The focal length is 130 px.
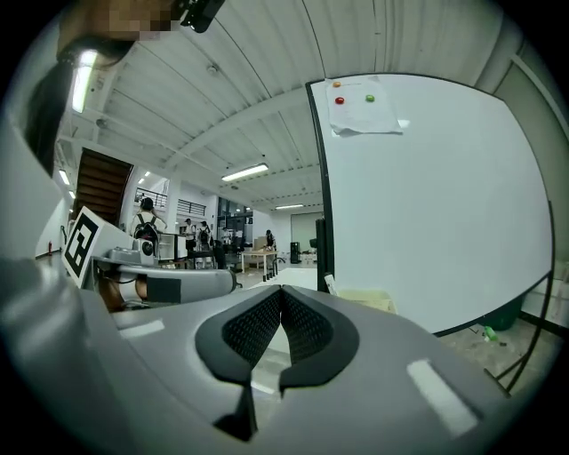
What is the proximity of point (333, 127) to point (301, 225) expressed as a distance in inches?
163.15

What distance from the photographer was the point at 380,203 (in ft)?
0.818

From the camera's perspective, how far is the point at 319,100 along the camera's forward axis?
1.079 ft

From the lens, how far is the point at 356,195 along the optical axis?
271 millimetres

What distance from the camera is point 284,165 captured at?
280.8 centimetres

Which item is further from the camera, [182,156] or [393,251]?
[182,156]

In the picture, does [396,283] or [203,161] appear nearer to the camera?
[396,283]

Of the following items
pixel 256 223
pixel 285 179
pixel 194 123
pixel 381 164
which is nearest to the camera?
pixel 381 164

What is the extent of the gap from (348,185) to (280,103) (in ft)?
5.267

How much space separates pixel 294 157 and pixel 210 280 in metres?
2.808

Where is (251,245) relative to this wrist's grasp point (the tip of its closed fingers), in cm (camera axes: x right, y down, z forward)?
(-122.4, 72.3, 456.9)

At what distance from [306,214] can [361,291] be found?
13.728 ft

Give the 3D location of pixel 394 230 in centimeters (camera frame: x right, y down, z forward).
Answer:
(22.5, 1.4, 23.4)

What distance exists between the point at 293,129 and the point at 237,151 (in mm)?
1115

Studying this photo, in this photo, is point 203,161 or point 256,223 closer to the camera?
point 203,161

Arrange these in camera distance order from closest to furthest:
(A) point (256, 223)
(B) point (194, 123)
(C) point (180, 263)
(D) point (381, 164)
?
(D) point (381, 164) → (B) point (194, 123) → (C) point (180, 263) → (A) point (256, 223)

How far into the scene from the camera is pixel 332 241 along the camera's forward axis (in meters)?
0.281

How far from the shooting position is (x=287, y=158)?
255.8cm

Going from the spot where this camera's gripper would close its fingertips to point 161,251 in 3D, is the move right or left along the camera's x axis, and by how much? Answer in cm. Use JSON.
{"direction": "left", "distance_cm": 188.8}

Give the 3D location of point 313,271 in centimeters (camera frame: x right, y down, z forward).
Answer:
(42.5, 72.8, 196.7)

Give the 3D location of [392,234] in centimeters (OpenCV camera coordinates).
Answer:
(22.1, 2.1, 23.4)

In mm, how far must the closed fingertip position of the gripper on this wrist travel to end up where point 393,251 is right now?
259

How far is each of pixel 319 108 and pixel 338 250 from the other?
408 mm

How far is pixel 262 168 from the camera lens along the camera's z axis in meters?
2.354

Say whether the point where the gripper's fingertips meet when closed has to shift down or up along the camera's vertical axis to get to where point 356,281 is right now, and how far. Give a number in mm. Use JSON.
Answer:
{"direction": "down", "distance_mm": 66}

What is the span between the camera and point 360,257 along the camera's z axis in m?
0.253

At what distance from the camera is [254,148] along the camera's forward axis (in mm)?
2213
